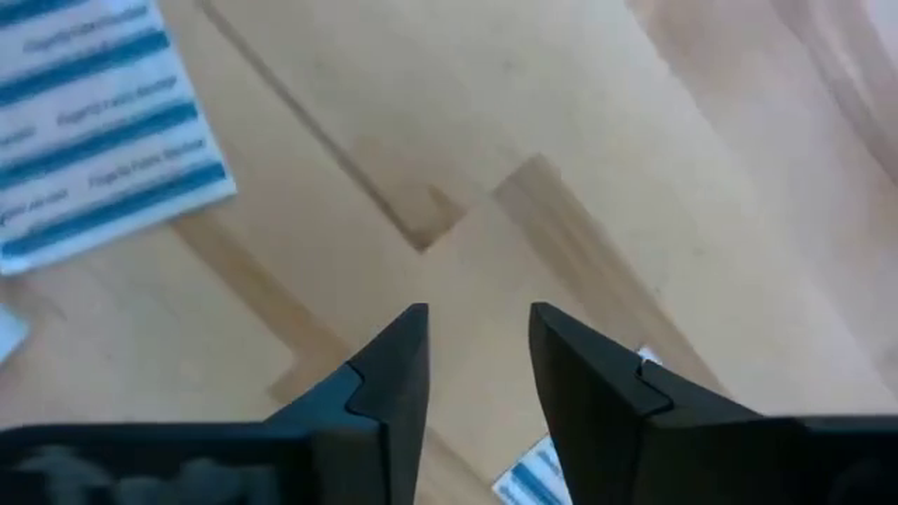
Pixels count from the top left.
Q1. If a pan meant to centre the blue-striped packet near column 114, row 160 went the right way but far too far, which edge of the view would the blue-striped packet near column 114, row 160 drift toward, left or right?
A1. right

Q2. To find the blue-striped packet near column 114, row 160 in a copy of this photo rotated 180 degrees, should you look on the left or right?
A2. right

